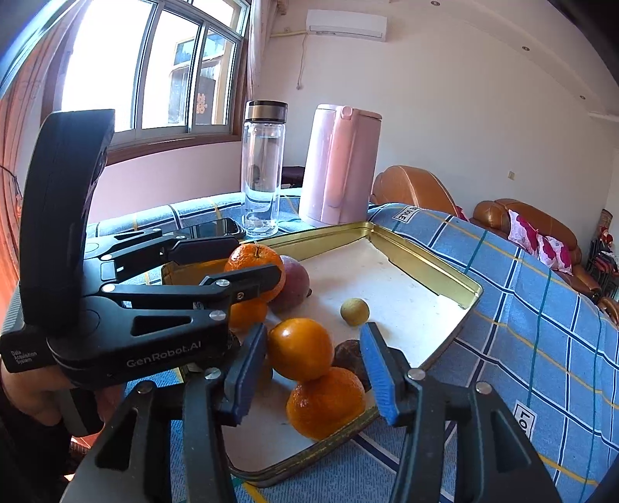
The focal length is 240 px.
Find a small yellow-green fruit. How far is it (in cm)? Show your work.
Pixel: (355, 311)
Opposite edges: (344, 320), (365, 302)
Apparent span = √((365 - 344)² + (320 - 302)²) = 28 px
Real span ≈ 2.5 cm
Distance from the camera = focal length · real span / apparent span = 240 · 2.5 / 28 = 21.4 cm
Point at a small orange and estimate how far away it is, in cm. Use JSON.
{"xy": [321, 406], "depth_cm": 10.8}
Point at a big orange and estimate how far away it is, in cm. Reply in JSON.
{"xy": [250, 254], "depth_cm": 15.9}
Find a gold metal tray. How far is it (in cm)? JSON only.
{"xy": [443, 280], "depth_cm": 26.0}
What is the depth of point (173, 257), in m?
0.147
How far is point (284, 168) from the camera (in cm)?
207.9
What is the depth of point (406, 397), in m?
0.068
